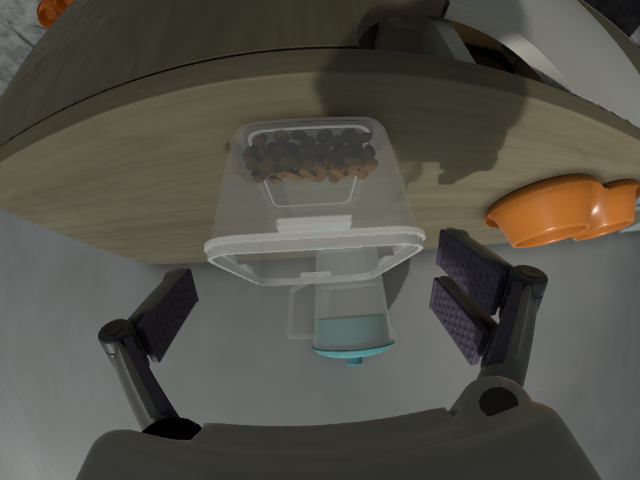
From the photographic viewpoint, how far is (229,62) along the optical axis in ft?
0.320

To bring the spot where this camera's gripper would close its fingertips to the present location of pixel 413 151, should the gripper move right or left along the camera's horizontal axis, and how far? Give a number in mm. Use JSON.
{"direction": "right", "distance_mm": 60}

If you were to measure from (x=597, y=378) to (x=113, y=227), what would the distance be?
107.0cm

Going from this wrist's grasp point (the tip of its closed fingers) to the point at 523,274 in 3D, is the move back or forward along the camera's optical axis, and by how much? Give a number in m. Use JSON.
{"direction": "back", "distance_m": 0.055}

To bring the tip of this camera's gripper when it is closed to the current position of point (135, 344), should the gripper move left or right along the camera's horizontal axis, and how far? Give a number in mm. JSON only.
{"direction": "left", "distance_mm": 58}

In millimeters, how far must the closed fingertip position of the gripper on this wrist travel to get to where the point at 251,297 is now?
362

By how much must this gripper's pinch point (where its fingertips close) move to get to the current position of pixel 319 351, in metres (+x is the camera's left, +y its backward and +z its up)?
(-0.002, -0.216, -0.129)

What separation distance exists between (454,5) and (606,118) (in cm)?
13.4

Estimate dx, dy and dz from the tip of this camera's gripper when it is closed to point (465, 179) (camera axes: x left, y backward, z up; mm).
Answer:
(-118, -66, 67)

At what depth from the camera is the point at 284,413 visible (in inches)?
16.19

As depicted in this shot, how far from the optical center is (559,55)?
117 millimetres

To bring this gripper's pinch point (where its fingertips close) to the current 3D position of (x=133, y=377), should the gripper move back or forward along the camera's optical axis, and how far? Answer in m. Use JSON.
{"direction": "back", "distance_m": 0.071}

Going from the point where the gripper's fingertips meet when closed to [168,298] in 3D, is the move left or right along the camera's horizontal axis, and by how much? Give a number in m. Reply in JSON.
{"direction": "left", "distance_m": 0.060}

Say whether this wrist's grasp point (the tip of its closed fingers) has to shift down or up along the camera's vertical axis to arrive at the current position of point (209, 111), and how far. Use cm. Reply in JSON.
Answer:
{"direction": "up", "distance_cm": 7.8}

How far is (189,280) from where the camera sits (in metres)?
0.121

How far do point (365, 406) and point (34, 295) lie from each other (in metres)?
0.861

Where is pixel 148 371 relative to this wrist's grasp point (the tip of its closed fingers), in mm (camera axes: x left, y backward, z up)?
(46, 68, -18)

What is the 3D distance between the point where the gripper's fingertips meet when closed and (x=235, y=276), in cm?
37.5

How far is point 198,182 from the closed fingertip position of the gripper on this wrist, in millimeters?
112

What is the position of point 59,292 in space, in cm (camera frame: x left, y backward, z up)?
(63.7, -44.9, -12.8)
